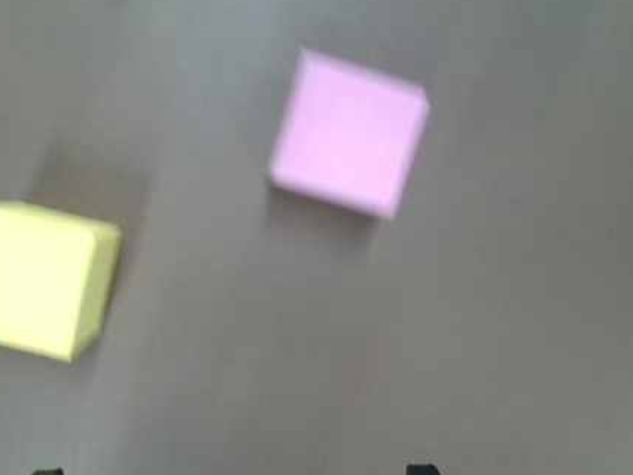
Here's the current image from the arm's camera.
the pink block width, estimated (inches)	2.5
